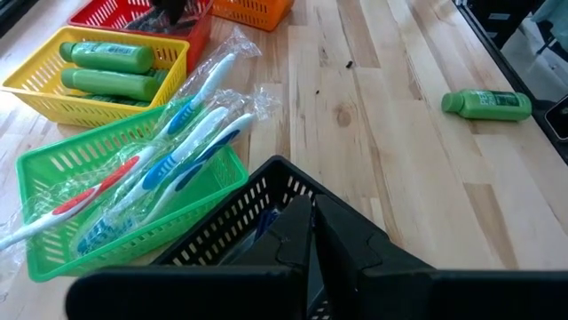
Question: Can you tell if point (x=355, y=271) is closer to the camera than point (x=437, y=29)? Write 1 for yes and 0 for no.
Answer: 1

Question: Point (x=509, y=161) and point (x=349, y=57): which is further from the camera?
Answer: Point (x=349, y=57).

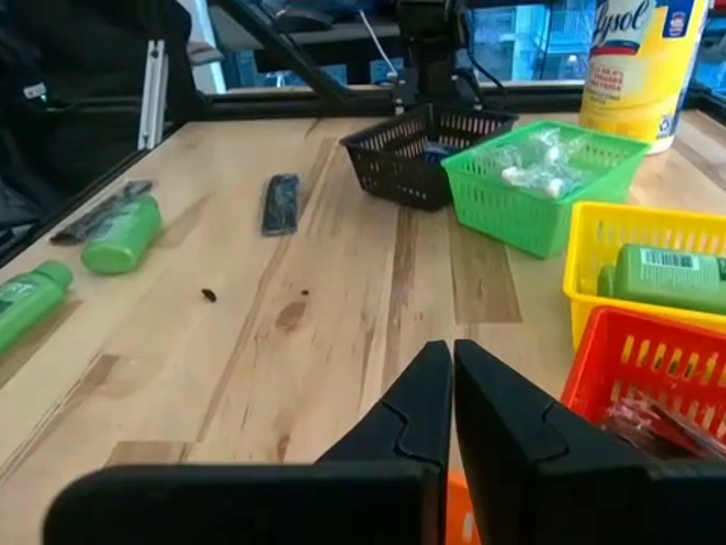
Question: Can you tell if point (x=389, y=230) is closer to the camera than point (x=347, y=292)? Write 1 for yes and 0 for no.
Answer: 0

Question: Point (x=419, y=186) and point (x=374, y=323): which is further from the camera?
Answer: Point (x=419, y=186).

